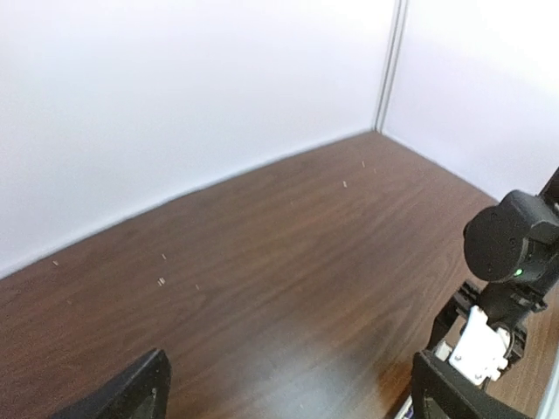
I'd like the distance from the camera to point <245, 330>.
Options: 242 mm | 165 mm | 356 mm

356 mm

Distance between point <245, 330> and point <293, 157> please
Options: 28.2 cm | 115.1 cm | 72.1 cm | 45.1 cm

45.1 cm

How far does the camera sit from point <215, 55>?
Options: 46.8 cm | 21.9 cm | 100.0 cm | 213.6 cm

46.8 cm

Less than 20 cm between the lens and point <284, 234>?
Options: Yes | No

No

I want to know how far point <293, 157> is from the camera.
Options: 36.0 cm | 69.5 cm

69.5 cm

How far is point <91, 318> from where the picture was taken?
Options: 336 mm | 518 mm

336 mm

